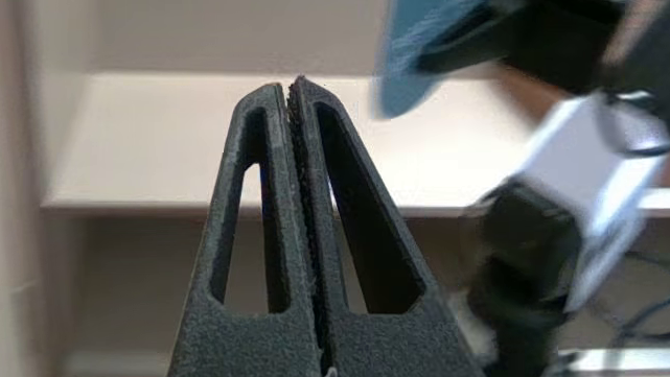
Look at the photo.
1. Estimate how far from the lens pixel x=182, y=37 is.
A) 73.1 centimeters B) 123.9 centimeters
B
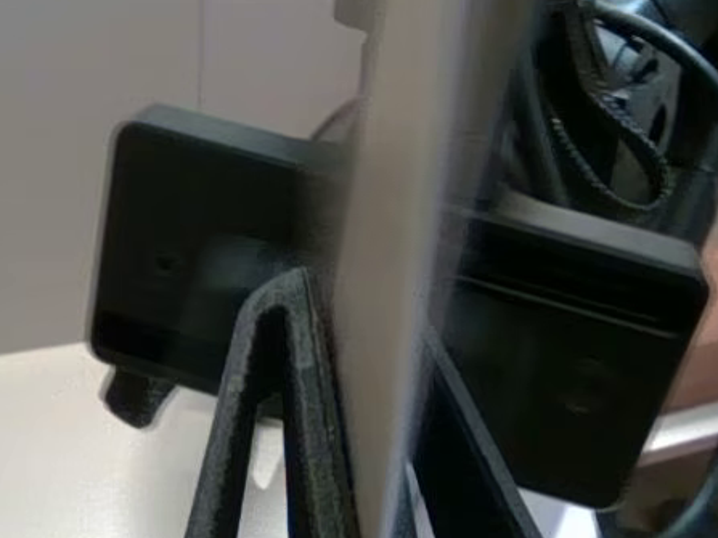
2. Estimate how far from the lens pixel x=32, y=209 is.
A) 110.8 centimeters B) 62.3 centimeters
A
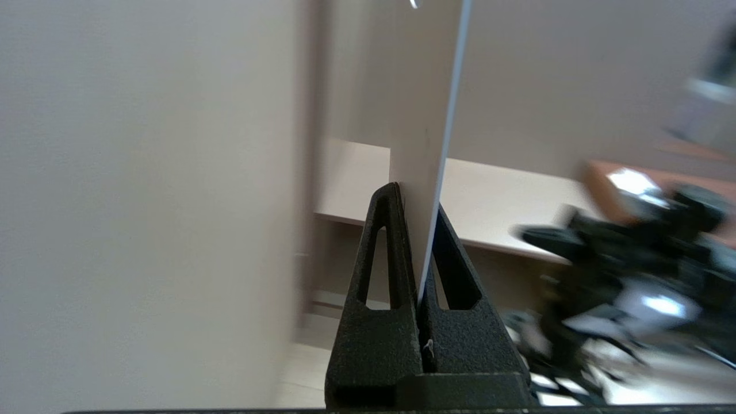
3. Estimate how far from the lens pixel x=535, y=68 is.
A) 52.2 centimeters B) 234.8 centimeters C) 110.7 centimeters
C
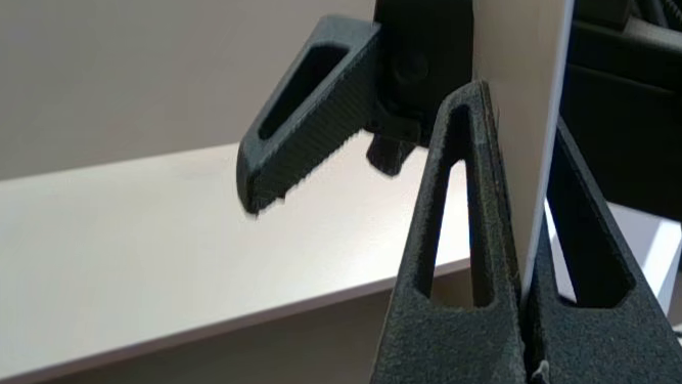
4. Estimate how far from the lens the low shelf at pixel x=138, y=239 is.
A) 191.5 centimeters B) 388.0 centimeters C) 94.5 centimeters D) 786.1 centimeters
C
